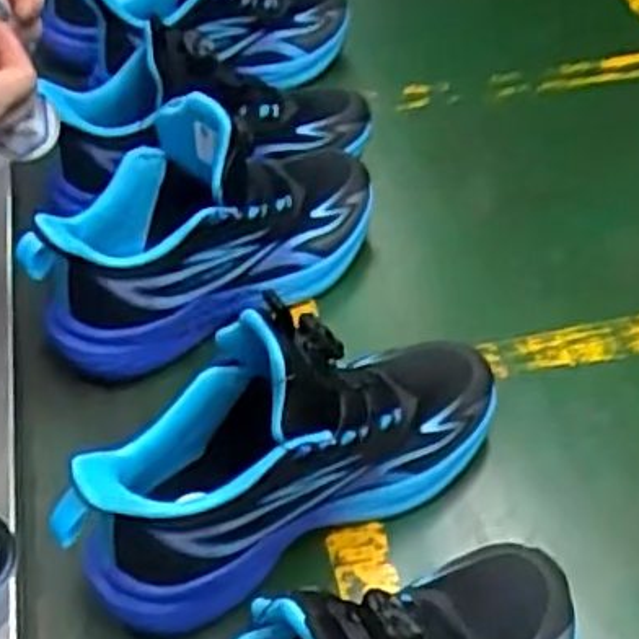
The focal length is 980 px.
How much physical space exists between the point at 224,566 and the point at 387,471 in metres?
0.098

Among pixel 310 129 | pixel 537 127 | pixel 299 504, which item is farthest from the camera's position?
pixel 537 127

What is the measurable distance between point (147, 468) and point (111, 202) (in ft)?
0.670

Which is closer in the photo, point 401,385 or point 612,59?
point 401,385

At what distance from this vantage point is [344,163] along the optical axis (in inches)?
27.35

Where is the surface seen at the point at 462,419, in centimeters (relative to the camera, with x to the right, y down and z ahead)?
(7.9, 5.5, 54.1)

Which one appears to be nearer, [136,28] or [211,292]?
[211,292]

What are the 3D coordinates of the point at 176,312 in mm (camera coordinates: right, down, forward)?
(-88, -5, 615)

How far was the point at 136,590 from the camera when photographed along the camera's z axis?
484 millimetres

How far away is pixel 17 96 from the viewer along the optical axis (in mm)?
570

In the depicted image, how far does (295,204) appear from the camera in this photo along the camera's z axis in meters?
0.649

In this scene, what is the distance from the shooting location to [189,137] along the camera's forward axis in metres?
0.615

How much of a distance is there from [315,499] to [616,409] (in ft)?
0.707

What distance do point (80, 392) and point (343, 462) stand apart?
0.211 metres

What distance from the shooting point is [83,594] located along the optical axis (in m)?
0.527

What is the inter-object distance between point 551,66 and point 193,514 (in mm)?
582

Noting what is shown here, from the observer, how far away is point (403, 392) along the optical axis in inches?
21.15

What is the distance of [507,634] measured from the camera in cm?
44.5

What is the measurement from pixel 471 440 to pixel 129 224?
27.0 centimetres

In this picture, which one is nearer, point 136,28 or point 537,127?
point 136,28

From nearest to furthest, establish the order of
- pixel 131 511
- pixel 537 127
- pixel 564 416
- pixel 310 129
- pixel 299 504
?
1. pixel 131 511
2. pixel 299 504
3. pixel 564 416
4. pixel 310 129
5. pixel 537 127

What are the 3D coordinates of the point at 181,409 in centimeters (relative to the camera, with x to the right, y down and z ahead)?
(-6.9, 4.5, 49.8)

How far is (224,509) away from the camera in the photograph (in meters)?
0.461
